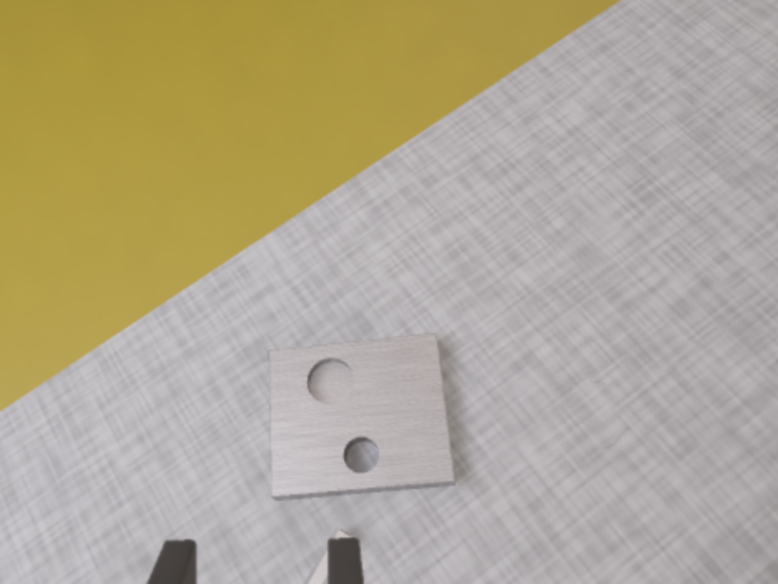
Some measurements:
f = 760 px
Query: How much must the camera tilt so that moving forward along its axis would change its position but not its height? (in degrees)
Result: 67
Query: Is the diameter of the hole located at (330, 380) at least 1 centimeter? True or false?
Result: true
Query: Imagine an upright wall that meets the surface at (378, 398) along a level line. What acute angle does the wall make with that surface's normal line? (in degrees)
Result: 0
